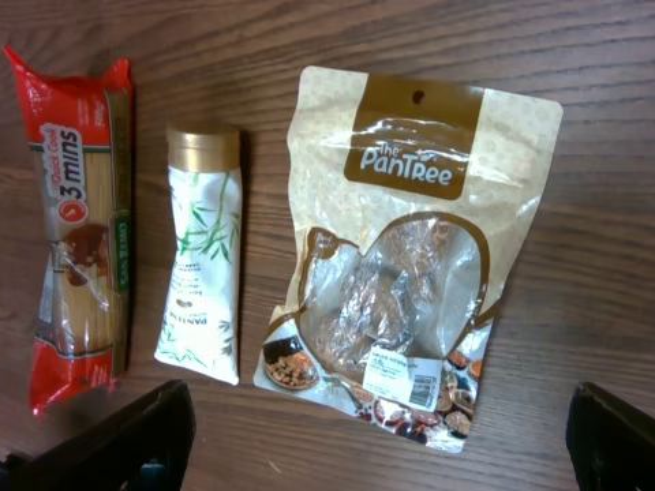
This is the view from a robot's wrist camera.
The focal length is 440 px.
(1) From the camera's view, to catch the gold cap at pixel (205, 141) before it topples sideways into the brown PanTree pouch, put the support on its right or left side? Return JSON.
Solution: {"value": "right"}
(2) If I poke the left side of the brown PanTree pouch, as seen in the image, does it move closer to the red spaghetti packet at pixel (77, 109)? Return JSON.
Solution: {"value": "no"}
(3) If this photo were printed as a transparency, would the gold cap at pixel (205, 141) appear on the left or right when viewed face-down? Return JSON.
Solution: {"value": "right"}
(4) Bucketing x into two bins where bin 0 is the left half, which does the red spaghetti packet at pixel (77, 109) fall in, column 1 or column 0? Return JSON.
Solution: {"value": "column 0"}
